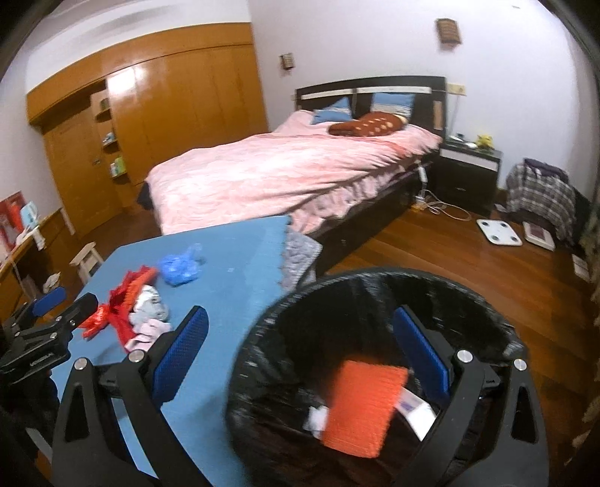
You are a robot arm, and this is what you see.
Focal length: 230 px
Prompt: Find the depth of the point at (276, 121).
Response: ~3.170 m

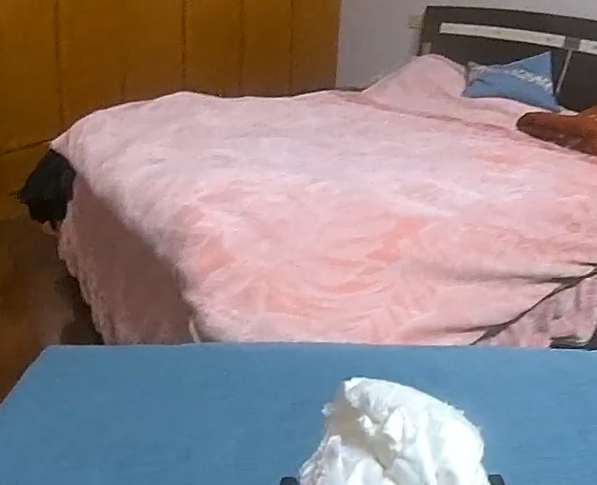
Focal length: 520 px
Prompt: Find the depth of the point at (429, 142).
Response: ~1.327 m

